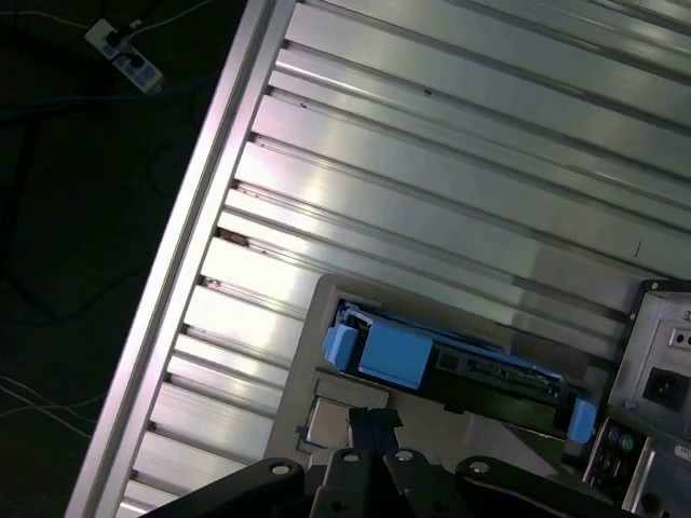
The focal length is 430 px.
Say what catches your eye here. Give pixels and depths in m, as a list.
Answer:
- slatted table [452,182]: 0.340 m

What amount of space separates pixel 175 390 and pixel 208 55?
3.600 ft

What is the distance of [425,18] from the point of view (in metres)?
0.345

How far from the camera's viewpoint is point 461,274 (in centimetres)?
33.8

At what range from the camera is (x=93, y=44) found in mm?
1150

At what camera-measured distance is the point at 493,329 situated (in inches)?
12.90

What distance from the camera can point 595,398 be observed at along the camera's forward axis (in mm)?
334

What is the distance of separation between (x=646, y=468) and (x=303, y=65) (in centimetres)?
37.6

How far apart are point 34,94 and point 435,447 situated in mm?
1349

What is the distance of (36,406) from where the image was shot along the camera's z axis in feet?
3.734

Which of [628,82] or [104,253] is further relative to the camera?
[104,253]

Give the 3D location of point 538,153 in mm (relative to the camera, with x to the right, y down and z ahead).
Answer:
(157, -88, 342)

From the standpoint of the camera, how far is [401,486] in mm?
100

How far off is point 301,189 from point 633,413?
0.299 meters

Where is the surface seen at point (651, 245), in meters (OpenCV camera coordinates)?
(0.247, -0.015, 0.339)

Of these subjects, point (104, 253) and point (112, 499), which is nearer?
point (112, 499)

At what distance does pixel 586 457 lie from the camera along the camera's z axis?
328 mm
